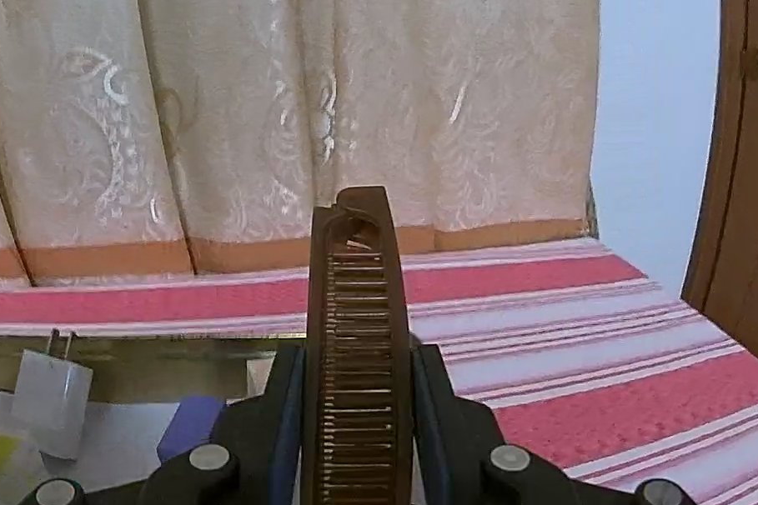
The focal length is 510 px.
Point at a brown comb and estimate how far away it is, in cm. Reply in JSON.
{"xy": [358, 362], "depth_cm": 11.7}
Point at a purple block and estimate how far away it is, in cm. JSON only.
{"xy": [192, 422], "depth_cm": 19.4}
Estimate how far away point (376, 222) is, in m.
0.144
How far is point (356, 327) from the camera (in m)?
0.124
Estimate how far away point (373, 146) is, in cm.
39.1
